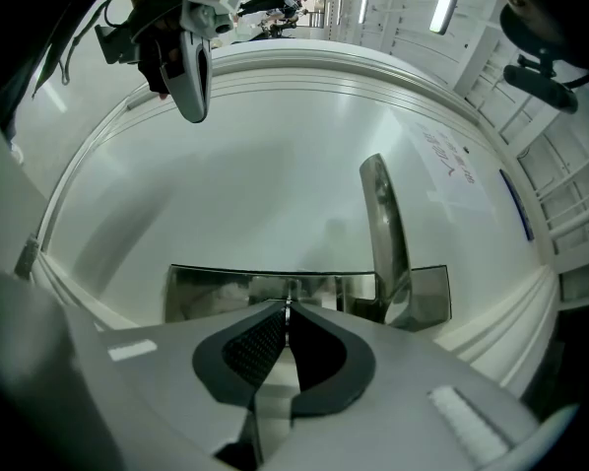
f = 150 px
Query: Which one is closer to the lens, the handle at (380, 226) or the plate at (207, 288), in this image?
Result: The handle.
Query: Okay, the surface at (397, 279) versus the surface at (414, 121): which one's closer to the camera?
Result: The surface at (397, 279).
Query: What distance is the surface at (183, 282) from the camera at, in cm?
Result: ~13.5 centimeters.
Query: For the surface at (387, 282) and the surface at (254, 275), which is farther from the camera?
Result: The surface at (254, 275).
Query: In three-dimensional space, how far apart are the handle at (380, 226) and the plate at (207, 288), in cm?
Result: ~16.2 centimeters.
